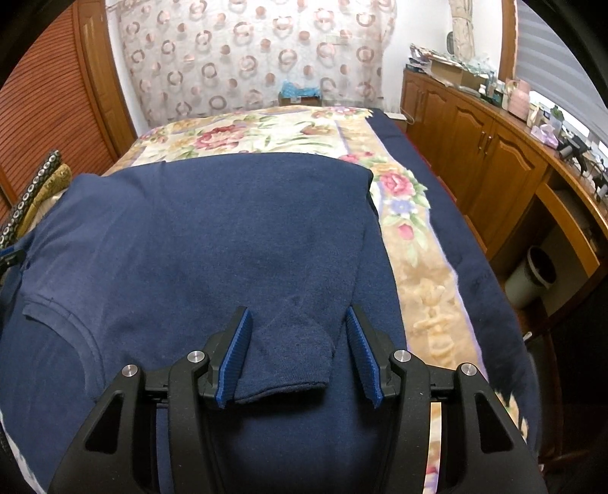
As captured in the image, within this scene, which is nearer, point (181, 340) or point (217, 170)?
point (181, 340)

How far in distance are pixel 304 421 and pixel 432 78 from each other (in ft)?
5.920

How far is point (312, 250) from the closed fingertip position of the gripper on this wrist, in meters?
0.039

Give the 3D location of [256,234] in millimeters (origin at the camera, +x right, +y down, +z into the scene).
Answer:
(-26, -12, 149)

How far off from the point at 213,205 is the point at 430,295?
41.7 cm

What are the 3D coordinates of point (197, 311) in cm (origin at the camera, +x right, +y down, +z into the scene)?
(-5.8, 3.4, 12.5)

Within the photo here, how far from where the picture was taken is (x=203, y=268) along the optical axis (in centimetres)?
13.9

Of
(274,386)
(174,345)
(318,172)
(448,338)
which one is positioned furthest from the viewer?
(448,338)

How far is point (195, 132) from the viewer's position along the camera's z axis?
1.042 m

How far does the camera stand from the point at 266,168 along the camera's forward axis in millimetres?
194

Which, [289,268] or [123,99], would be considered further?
[123,99]

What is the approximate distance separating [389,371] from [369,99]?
2067 millimetres

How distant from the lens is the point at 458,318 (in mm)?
363

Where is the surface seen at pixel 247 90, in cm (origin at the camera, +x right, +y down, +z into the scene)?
(-40.7, -131.6, 154.9)

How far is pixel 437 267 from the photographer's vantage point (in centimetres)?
44.4

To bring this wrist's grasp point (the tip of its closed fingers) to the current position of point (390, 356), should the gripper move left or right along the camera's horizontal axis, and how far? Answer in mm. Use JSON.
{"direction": "right", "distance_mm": 32}

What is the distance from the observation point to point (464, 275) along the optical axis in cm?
42.4

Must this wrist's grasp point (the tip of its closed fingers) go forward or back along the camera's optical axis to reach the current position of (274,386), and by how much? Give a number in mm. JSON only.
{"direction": "back", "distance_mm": 47}

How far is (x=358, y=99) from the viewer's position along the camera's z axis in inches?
62.33

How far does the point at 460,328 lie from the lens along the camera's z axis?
349 mm

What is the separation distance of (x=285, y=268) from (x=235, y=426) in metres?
0.089

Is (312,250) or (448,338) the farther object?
(448,338)

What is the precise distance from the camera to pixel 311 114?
1.042 m

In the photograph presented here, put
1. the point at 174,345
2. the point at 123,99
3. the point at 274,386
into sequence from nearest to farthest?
the point at 274,386, the point at 174,345, the point at 123,99

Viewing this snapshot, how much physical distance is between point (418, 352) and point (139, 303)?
39.8cm

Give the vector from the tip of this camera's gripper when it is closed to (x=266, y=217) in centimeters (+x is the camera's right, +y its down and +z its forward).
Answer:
(-2.2, -6.0, 2.8)

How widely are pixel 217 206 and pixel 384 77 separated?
6.691 feet
